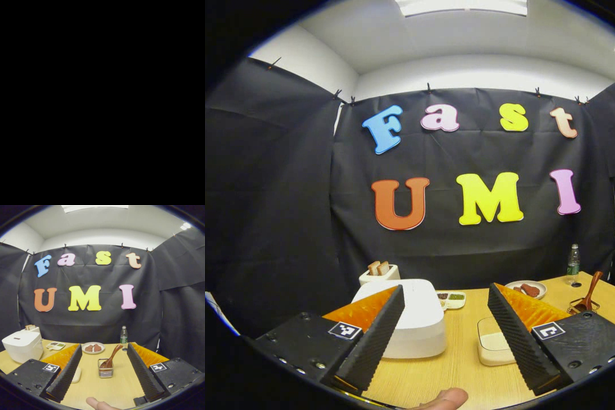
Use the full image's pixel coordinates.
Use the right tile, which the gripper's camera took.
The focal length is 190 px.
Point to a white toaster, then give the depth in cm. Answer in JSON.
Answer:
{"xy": [378, 273], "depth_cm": 71.3}

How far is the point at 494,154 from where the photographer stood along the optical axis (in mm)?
909

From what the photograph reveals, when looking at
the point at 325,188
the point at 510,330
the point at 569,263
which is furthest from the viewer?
the point at 325,188

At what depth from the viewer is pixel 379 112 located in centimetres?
108.1

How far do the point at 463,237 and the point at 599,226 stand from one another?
932 mm

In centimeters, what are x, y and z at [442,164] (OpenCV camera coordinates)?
(17.5, -25.8, 97.3)

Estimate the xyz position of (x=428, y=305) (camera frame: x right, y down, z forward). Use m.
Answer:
(0.030, 0.271, 0.372)

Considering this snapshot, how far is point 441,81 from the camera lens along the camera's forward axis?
3.383 feet

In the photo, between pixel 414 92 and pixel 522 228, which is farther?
pixel 414 92

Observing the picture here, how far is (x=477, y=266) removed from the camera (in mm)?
865

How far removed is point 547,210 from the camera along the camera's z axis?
79.0 centimetres

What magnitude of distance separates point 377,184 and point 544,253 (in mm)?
1056

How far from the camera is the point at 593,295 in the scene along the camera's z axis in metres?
0.352

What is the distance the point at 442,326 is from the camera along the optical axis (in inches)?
11.71

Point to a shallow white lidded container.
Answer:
[494, 347]

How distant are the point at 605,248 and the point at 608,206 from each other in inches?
13.30

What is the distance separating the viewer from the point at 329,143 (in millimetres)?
1042

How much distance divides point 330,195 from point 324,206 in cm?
11.7
